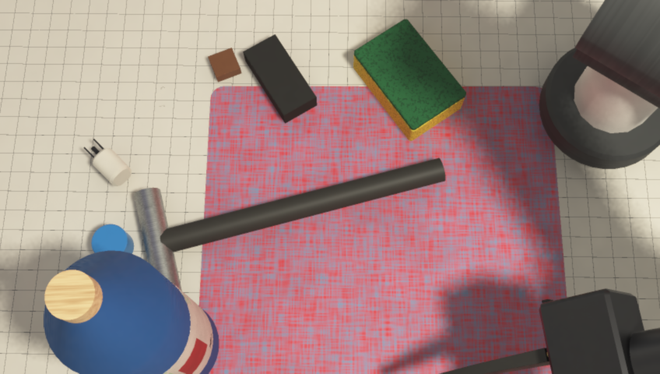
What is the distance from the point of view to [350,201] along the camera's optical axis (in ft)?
2.568

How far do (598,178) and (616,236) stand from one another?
0.063 meters

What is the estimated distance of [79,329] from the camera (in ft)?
1.600

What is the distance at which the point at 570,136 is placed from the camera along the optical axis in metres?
0.785

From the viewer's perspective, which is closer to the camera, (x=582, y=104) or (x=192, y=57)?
(x=582, y=104)

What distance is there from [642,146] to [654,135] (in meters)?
0.017

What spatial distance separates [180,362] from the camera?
0.621m

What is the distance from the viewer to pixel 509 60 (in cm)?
84.9

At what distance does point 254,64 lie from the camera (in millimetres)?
823

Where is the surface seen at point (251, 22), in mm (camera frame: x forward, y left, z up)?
(865, 87, 182)

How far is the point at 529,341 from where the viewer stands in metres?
0.761

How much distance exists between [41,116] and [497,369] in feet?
1.777

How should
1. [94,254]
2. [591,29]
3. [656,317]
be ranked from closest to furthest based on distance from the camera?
[591,29]
[94,254]
[656,317]

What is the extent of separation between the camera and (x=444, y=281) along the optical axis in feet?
2.554

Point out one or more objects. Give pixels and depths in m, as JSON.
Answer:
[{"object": "block", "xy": [224, 65], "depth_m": 0.836}, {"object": "sponge", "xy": [408, 79], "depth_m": 0.801}]

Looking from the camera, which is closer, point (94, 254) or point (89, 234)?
point (94, 254)

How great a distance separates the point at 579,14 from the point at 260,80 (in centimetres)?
36.1

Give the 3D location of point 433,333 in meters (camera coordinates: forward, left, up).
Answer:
(0.764, -0.102, -0.144)
